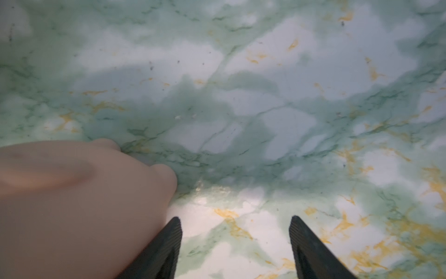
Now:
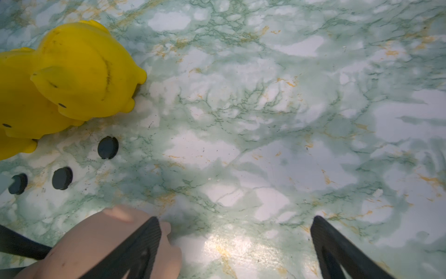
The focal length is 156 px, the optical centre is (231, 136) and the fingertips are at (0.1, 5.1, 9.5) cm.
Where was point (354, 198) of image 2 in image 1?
[410, 93]
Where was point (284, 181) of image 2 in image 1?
[307, 90]
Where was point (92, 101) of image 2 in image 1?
out of view
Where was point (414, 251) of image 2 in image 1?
out of view
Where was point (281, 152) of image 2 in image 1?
[298, 40]
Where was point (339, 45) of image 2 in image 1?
out of view
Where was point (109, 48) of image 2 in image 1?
out of view
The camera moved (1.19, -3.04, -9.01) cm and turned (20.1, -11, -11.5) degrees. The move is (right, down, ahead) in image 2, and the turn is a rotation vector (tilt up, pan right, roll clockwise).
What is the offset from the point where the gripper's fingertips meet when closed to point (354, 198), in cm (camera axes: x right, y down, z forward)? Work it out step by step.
In image 1: (410, 93)
Lens distortion: small
With the camera's turn undone = (410, 93) rotated by (-20.1, 11, 11.5) degrees = (503, 196)
Disparity in x = 503 − 354 = 149 px
Pixels from centre = 503 − 231 = 272 px
Depth = (focal length × move right − pixels from centre × move ahead) / disparity = (156 × 1.19 − 272 × (-9.01)) / 149 = (185.64 − (-2450.72)) / 149 = 2636.36 / 149 = 17.7 cm
Right of the camera ≈ 13.9 cm
Down from the camera ≈ 6.6 cm
Offset = (right, down, depth) − fingertips = (13.9, 6.6, 17.7) − (0.1, 5.1, 9.5) = (13.8, 1.5, 8.2) cm
Between the fingers? no
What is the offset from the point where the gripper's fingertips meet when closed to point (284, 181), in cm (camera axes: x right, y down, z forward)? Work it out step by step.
In image 1: (307, 90)
Lens distortion: small
With the camera's turn undone = (307, 90) rotated by (-20.1, 11, 11.5) degrees = (349, 164)
Disparity in x = 349 − 284 = 65 px
Pixels from centre = 349 − 231 = 118 px
Depth = (focal length × move right − pixels from centre × move ahead) / disparity = (156 × 1.19 − 118 × (-9.01)) / 65 = (185.64 − (-1063.18)) / 65 = 1248.82 / 65 = 19.2 cm
Right of the camera ≈ 6.5 cm
Down from the camera ≈ 5.1 cm
Offset = (right, down, depth) − fingertips = (6.5, 5.1, 19.2) − (0.1, 5.1, 9.5) = (6.4, 0.0, 9.7) cm
Between the fingers? no
